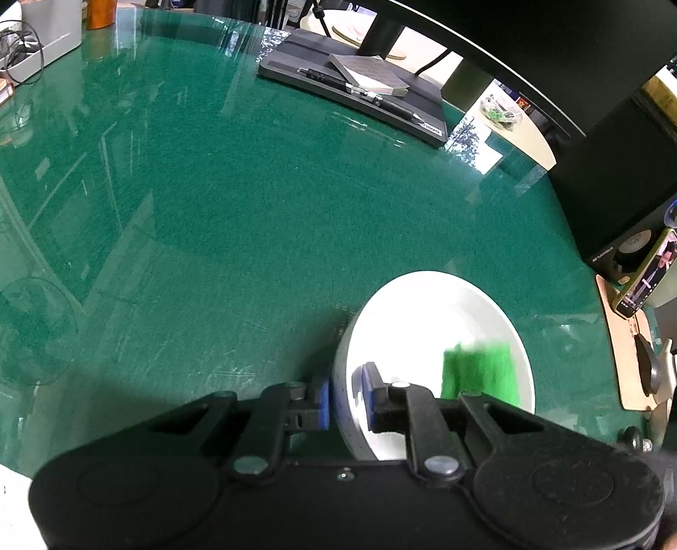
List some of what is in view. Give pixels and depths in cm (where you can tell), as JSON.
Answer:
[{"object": "white bowl", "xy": [424, 322], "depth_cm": 17.7}, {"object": "green sponge", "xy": [480, 374]}, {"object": "phone", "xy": [649, 275]}, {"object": "black speaker", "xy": [626, 195]}, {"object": "orange jar", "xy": [98, 9]}, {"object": "dark tray", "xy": [313, 56], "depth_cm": 31.8}]

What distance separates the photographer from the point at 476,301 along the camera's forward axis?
172mm

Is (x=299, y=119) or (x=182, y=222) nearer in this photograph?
(x=182, y=222)

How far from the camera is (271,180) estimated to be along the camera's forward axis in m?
0.220

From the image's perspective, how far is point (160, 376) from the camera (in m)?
0.135

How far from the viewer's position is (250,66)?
11.47 inches

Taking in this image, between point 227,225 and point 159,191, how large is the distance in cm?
5.4

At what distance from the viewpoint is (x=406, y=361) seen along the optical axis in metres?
0.168

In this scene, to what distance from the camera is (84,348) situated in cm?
12.4

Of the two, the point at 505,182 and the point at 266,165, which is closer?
the point at 266,165

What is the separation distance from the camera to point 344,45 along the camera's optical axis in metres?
0.365

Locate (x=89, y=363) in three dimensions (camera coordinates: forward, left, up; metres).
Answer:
(0.122, 0.125, -0.042)

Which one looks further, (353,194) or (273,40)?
(273,40)

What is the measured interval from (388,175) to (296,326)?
16.3 cm

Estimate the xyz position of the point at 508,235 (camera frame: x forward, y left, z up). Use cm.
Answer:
(30.7, -17.9, 4.4)

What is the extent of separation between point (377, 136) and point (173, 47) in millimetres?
264

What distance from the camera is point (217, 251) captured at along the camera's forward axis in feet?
0.588

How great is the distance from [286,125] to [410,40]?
0.738m
